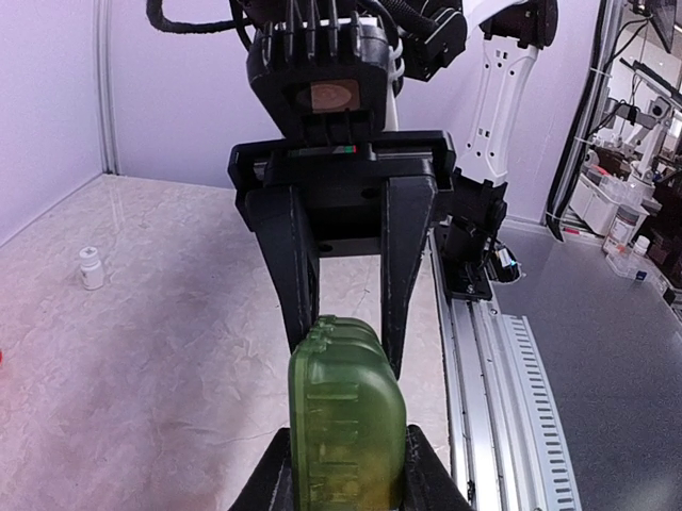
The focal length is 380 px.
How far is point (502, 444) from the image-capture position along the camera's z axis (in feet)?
1.020

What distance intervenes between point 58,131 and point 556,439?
944mm

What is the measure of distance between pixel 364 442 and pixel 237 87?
742 mm

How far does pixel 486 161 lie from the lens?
46.8 cm

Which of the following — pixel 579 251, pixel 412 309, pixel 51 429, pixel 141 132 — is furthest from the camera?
pixel 141 132

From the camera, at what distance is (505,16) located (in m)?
0.360

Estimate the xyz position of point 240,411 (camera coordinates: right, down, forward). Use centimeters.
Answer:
(-9.4, 14.3, 31.9)

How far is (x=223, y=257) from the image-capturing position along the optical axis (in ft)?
1.700

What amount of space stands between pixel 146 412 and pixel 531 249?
0.655m

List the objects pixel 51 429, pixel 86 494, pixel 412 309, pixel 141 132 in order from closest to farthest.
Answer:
pixel 86 494 → pixel 51 429 → pixel 412 309 → pixel 141 132

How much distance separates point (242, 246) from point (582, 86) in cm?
69.9

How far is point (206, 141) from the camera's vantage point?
29.24 inches

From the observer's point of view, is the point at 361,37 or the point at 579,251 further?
the point at 579,251

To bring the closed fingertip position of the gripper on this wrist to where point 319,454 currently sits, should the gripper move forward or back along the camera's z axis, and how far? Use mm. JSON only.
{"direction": "back", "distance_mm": 25}

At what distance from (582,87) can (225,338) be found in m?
0.759

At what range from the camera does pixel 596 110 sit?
0.581 meters

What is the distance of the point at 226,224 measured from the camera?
594 mm

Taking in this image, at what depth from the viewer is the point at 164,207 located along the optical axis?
621 mm

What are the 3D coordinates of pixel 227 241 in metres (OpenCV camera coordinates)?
(-0.174, -0.023, 0.553)

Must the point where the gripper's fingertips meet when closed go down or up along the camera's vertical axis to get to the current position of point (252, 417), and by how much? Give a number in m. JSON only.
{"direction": "down", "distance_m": 0.097}

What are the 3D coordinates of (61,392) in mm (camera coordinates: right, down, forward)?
(-283, 137, 288)

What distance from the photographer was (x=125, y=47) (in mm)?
637

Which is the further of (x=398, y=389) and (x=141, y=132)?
(x=141, y=132)

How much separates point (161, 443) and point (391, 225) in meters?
0.283

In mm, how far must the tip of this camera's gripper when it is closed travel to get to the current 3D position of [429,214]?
88

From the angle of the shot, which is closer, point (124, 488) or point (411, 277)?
point (411, 277)

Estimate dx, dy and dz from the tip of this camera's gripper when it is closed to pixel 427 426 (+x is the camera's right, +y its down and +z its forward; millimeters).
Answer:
(80, 111, 233)
